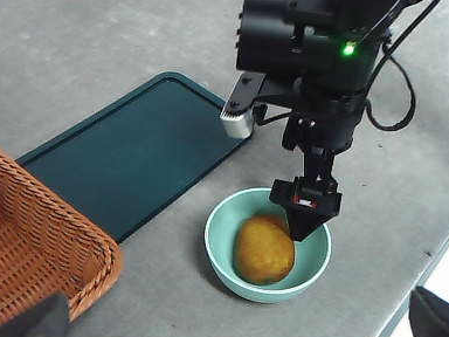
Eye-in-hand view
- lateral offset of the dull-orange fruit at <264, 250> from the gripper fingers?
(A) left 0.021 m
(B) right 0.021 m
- B
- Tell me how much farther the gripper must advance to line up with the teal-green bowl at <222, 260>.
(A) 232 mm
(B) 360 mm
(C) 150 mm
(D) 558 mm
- B
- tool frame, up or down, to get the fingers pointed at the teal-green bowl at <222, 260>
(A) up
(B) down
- B
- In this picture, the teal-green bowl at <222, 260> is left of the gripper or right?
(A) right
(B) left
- B
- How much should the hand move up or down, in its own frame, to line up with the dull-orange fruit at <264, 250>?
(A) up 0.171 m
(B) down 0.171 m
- B
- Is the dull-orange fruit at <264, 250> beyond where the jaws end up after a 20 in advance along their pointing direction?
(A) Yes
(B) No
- B
